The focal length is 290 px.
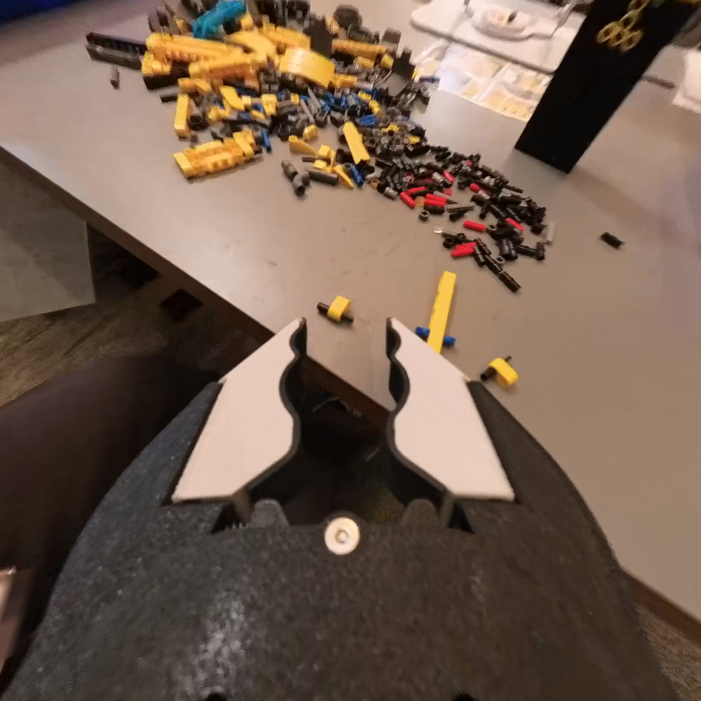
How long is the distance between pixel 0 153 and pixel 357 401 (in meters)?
0.358

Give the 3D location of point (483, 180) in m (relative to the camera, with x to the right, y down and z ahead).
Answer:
(0.119, -0.153, 0.265)

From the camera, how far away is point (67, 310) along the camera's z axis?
1010mm

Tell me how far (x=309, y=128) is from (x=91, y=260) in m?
1.170

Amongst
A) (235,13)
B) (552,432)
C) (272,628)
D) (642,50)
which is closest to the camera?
(272,628)

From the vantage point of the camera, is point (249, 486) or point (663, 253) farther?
point (663, 253)

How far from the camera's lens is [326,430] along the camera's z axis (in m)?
0.287

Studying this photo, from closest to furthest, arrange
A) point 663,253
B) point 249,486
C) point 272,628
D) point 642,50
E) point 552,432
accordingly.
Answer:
1. point 272,628
2. point 249,486
3. point 552,432
4. point 642,50
5. point 663,253

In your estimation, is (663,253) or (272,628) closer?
(272,628)

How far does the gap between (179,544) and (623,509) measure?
20.2cm

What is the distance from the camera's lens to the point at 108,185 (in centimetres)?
22.5

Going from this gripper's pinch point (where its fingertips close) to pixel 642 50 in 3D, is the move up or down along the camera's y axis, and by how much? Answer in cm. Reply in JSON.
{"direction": "up", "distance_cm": 18.6}

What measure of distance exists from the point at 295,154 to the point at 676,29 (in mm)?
270

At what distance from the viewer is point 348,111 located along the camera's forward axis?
0.291m

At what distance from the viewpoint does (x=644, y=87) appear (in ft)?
1.332

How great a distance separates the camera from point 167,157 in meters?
0.247

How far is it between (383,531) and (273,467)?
2.8 centimetres

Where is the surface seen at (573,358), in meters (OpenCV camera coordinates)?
(0.145, 0.005, 0.191)

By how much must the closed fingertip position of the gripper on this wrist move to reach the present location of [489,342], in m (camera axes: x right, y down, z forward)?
(0.090, 0.009, 0.039)

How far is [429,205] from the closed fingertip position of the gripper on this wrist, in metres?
0.153

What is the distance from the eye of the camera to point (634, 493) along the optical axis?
0.155 metres

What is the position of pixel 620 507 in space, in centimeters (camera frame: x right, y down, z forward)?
(13.8, 8.0, 15.1)

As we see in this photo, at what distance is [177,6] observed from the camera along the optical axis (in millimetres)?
362

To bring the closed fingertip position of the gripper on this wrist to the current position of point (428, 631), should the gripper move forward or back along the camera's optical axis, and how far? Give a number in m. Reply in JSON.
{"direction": "back", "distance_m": 0.111}

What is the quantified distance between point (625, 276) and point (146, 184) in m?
0.382

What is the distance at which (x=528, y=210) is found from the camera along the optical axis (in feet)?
0.813
